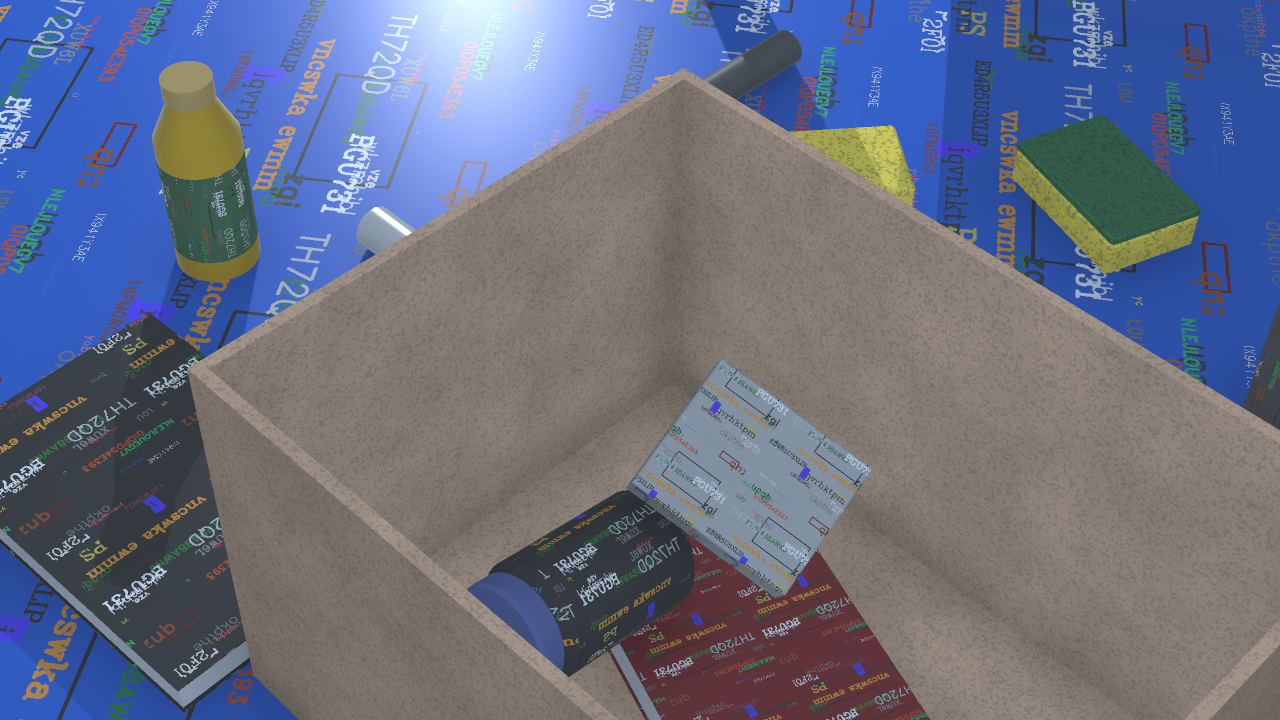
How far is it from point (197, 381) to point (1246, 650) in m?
0.478

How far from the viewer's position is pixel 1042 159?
1214 mm

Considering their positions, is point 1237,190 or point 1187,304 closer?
point 1187,304

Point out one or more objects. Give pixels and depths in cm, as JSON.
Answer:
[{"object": "book", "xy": [125, 508], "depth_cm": 101.7}, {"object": "box", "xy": [749, 479], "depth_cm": 91.2}]

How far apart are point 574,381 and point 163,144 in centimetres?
28.2

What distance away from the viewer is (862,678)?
0.938 meters

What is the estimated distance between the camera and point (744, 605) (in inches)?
38.10

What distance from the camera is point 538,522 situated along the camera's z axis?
1.036m

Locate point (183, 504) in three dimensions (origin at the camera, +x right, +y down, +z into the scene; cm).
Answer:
(-24.1, 7.6, 102.0)

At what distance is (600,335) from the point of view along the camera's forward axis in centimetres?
102.5

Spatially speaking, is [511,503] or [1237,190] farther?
[1237,190]

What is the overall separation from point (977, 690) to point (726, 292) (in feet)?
0.796

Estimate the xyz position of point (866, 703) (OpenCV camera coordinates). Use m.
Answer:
(0.109, 0.165, 0.928)

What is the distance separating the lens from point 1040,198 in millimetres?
1222

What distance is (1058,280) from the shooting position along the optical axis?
118.0cm

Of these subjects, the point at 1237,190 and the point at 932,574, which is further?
the point at 1237,190

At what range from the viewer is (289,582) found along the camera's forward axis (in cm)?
85.5

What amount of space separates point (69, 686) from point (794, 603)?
1.193ft
